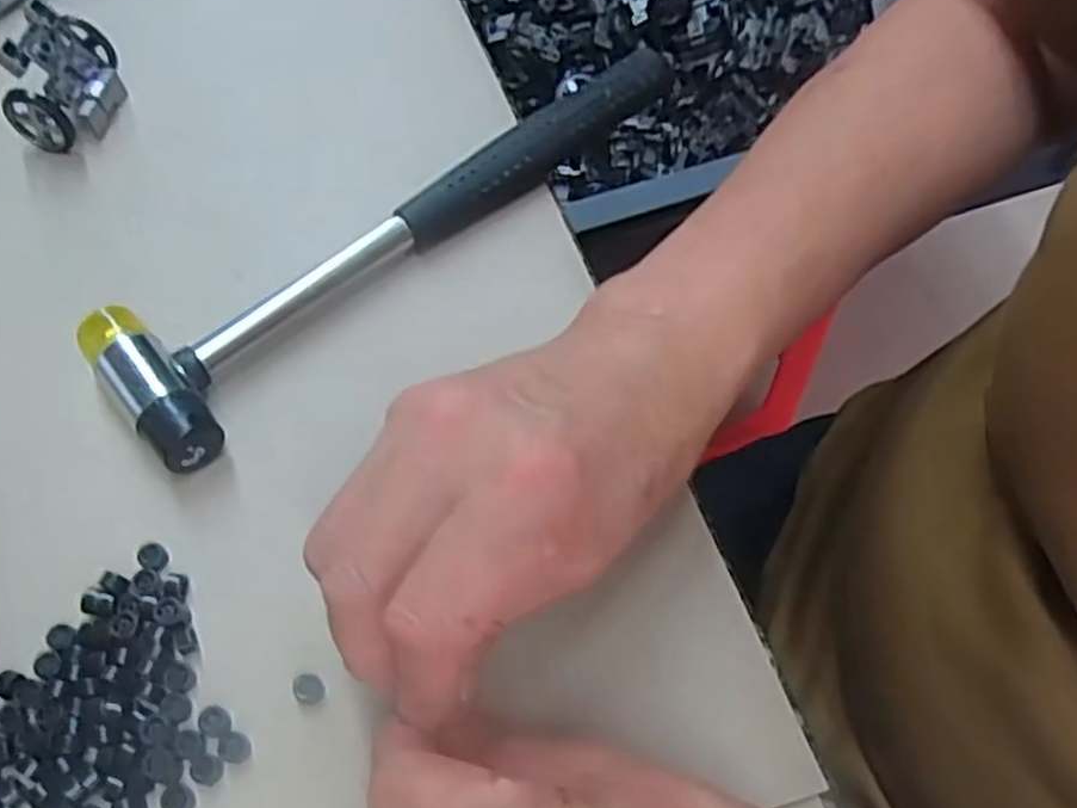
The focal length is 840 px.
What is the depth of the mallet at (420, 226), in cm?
31.6
